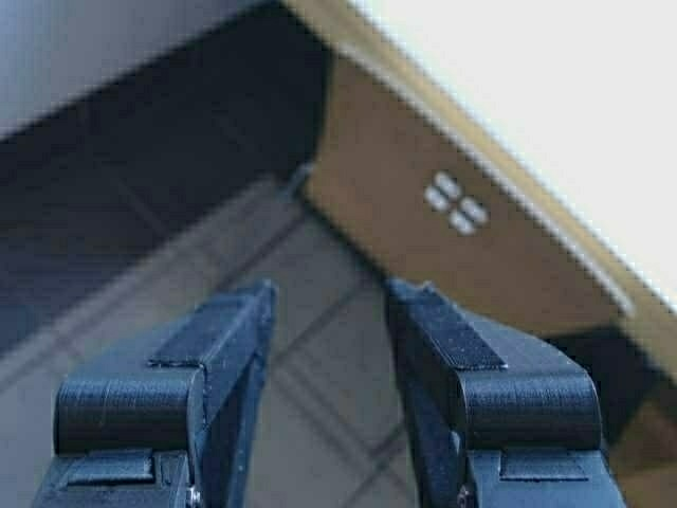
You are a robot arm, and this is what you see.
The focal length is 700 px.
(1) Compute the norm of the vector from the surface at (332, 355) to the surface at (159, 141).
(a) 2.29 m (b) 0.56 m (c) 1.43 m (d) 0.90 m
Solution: b
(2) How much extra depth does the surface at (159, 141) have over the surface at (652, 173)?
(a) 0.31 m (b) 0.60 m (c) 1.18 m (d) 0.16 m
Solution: b
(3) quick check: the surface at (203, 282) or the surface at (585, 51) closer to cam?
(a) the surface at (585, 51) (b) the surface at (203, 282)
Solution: a
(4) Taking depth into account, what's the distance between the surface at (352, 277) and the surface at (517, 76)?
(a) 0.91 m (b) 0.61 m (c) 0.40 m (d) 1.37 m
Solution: b
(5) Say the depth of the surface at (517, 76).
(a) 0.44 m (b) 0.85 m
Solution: b
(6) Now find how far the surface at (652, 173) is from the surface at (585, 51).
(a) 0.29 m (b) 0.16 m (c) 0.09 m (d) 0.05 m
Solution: b
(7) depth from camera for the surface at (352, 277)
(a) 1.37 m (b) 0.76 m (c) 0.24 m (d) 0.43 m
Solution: a
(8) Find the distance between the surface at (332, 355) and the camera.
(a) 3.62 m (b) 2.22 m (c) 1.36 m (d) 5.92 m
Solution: c
